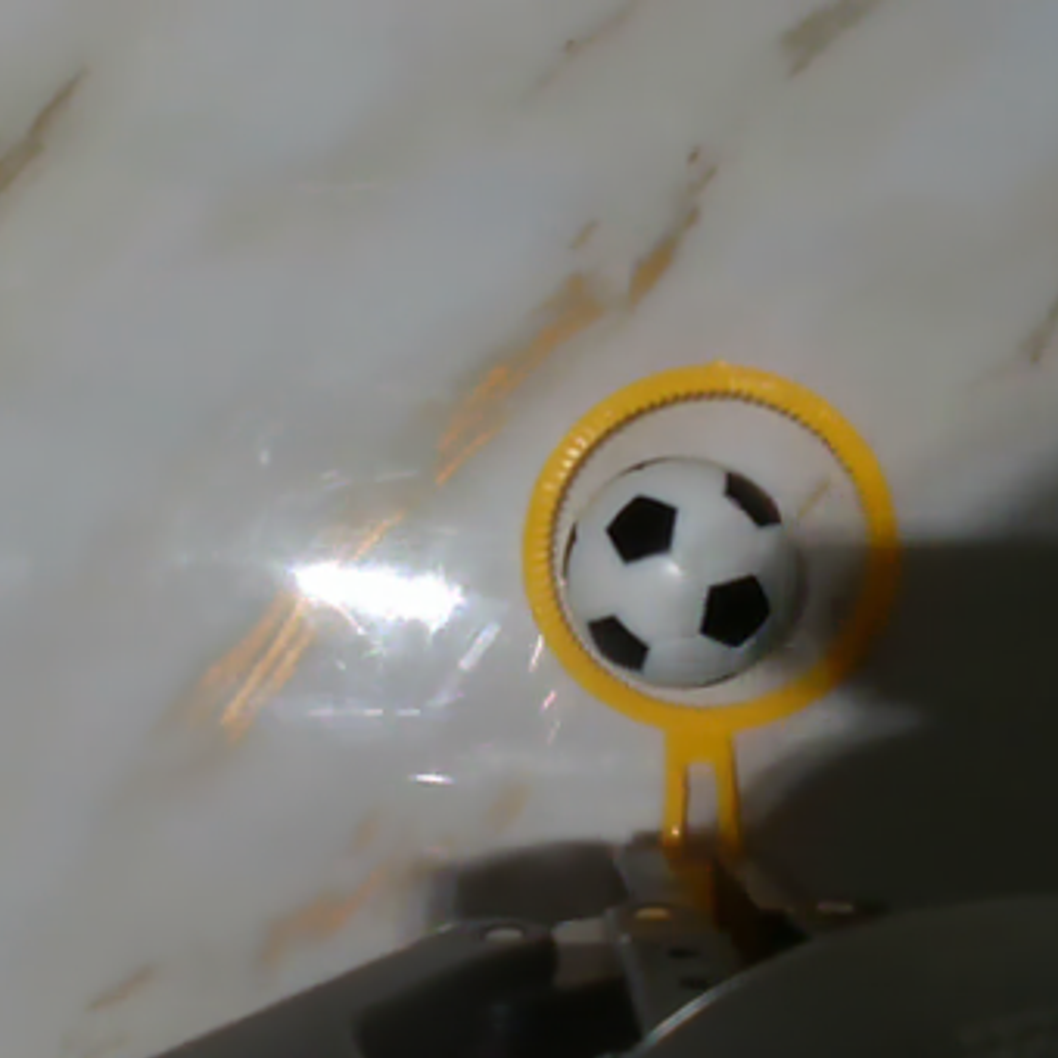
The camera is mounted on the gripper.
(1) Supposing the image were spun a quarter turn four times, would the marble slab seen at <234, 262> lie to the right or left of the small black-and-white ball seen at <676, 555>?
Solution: Left
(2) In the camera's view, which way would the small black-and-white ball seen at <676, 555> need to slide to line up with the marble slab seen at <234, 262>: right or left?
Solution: Left
